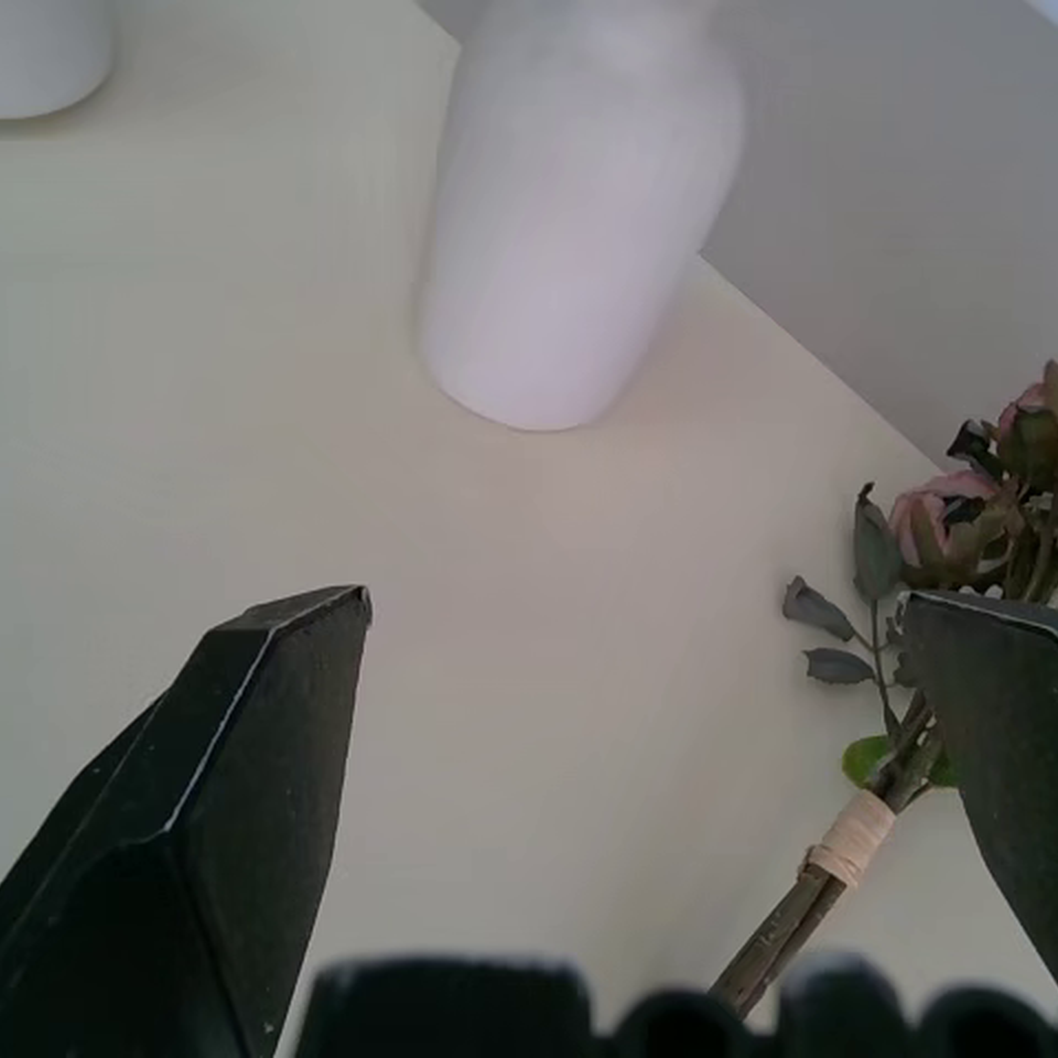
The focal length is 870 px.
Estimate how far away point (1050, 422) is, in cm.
26.0
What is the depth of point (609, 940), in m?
0.219
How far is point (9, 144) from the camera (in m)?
0.285
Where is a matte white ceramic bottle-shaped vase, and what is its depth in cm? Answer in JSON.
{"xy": [594, 126], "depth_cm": 21.6}
